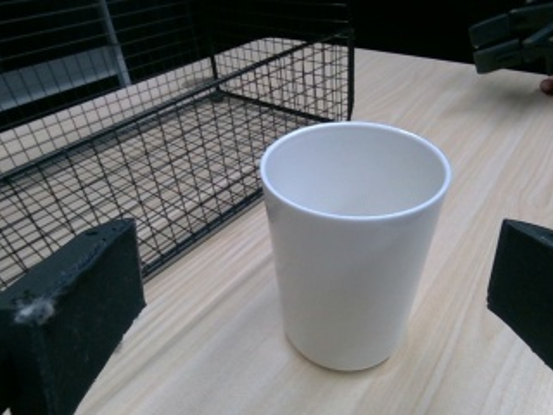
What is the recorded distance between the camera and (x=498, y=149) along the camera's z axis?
342mm

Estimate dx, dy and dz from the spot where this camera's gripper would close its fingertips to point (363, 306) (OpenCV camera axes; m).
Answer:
(0.023, 0.032, 0.034)

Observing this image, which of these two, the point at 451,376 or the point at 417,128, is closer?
the point at 451,376

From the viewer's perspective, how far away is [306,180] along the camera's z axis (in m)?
0.182

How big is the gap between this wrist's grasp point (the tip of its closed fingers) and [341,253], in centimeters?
2.1

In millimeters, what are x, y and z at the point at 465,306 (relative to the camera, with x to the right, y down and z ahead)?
(107, 56, 209)

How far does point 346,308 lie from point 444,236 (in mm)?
141

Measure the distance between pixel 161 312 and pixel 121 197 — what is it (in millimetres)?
132

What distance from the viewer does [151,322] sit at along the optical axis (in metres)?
0.216

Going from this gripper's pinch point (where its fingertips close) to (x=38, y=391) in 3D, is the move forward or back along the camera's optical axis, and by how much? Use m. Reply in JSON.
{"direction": "back", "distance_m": 0.056}

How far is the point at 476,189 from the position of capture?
29.7 cm

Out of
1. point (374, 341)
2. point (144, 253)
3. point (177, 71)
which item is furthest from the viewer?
point (177, 71)

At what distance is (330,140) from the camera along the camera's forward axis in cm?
17.9

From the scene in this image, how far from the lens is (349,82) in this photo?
13.79 inches

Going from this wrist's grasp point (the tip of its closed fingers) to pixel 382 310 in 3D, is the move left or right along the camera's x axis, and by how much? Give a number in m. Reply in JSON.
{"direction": "right", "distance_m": 0.032}

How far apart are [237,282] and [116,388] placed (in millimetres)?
86

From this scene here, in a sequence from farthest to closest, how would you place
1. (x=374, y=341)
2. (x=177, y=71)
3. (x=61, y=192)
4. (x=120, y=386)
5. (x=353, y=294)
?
1. (x=177, y=71)
2. (x=61, y=192)
3. (x=120, y=386)
4. (x=374, y=341)
5. (x=353, y=294)

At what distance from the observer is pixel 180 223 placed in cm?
28.4

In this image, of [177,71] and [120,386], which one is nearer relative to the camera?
[120,386]

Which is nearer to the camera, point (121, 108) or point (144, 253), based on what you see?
point (144, 253)

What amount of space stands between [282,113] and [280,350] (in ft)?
0.992

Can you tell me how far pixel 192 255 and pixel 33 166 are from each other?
0.374 ft

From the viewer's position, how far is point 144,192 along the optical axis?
0.320 m

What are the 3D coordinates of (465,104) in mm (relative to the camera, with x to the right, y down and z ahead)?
(217, -118, 424)

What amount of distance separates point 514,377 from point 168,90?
514 millimetres

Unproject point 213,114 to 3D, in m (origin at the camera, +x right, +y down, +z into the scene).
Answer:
(-0.075, -0.110, 0.447)

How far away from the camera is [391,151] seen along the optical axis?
0.172 m
